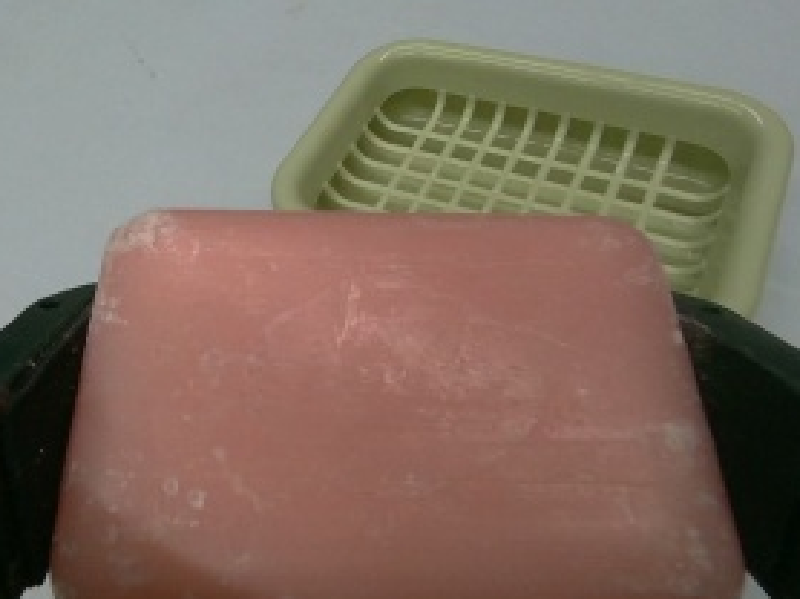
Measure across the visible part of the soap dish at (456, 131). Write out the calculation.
Actual size ≈ 12.1 cm
Edge pixels: (323, 109), (777, 211)
Size in pixels = √((777 − 323)² + (211 − 109)²) = 465 px
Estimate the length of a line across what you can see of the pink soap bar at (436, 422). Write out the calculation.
Actual size ≈ 7.0 cm
Edge pixels: (77, 419), (704, 425)
Size in pixels = √((704 − 77)² + (425 − 419)²) = 627 px
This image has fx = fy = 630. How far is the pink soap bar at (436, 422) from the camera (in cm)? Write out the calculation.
Depth = focal length × actual size ÷ size in pixels = 630 × 7.0 ÷ 627 = 7.0 cm
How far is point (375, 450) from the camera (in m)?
0.067
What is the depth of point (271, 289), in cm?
7.6
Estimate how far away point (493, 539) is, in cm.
6.3
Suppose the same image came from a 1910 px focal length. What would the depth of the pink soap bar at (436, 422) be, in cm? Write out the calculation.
Depth = focal length × actual size ÷ size in pixels = 1910 × 7.0 ÷ 627 = 21.3 cm
